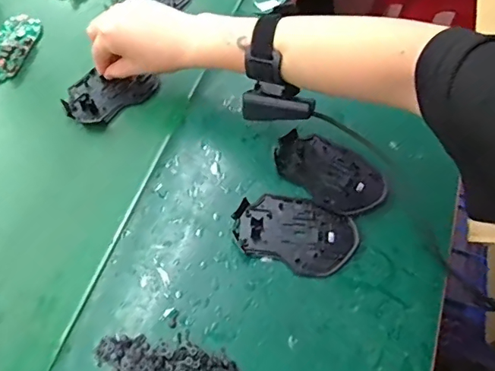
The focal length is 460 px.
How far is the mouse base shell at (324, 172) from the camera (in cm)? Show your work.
Edges: (275, 147), (383, 201)
Actual size ≈ 12.4 cm
Size in pixels = √((383 − 275)² + (201 − 147)²) = 121 px
Depth = focal length × actual size / size in pixels = 460 × 12.4 / 121 = 47.1 cm
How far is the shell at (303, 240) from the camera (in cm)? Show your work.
Edges: (235, 210), (351, 256)
Actual size ≈ 11.9 cm
Size in pixels = √((351 − 235)² + (256 − 210)²) = 125 px
Depth = focal length × actual size / size in pixels = 460 × 11.9 / 125 = 43.8 cm
